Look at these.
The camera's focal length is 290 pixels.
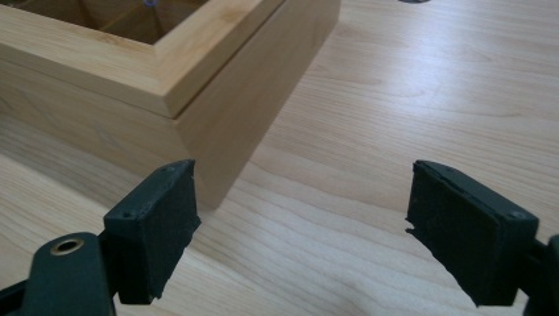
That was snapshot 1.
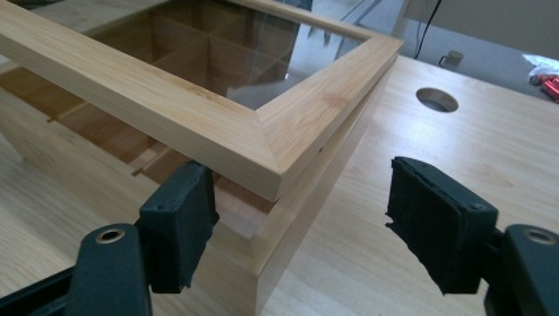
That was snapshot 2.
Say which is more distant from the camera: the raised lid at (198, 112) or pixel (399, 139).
pixel (399, 139)
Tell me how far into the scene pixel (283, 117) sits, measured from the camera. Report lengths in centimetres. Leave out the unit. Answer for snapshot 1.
21.1
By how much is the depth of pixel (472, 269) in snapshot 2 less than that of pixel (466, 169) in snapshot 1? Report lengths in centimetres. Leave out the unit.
11.1
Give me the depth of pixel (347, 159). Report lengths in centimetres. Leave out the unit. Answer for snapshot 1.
18.8
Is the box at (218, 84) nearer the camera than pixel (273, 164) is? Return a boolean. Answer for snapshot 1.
true
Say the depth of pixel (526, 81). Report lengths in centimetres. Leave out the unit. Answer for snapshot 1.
22.3
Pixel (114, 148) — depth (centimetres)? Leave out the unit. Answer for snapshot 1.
16.5
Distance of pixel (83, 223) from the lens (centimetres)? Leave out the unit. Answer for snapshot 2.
20.1
